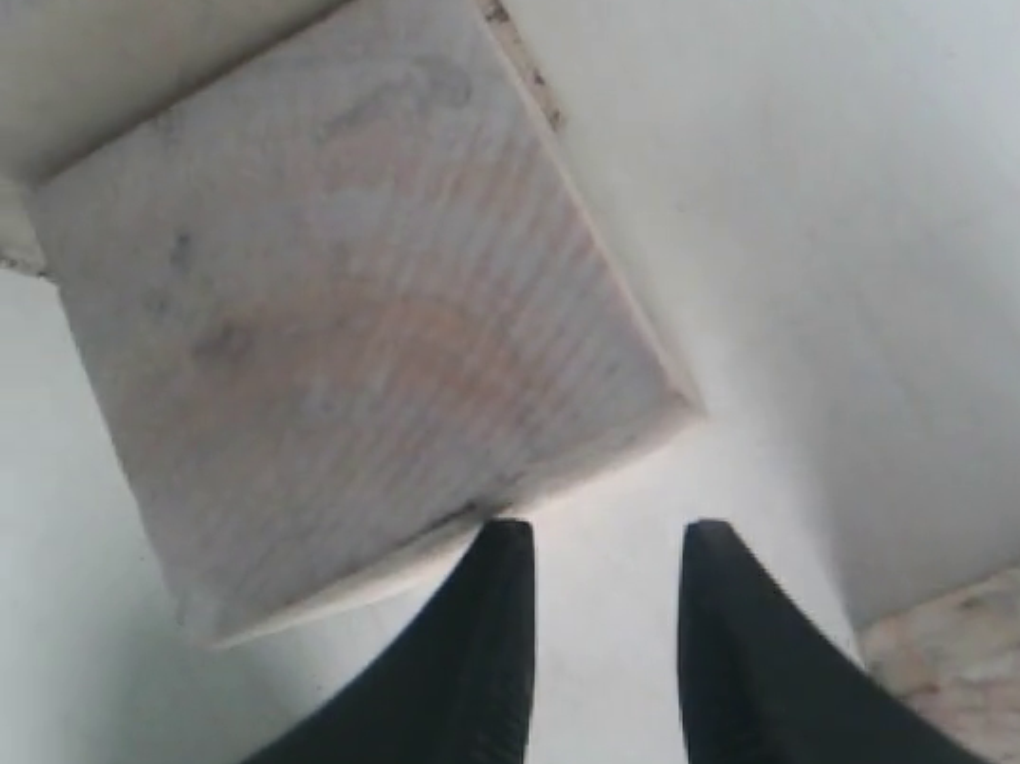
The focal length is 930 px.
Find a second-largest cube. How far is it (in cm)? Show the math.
Position in the image: (363, 330)
Edge pixels: (106, 424), (572, 185)
Size in the image = √((572 − 106)² + (424 − 185)²) = 524 px
Physical size ≈ 6.0 cm
Distance from the camera = focal length × physical size / size in the image = 930 × 6.0 / 524 = 10.6 cm
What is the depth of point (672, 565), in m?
0.15
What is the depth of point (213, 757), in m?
0.16
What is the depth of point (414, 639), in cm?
8.7
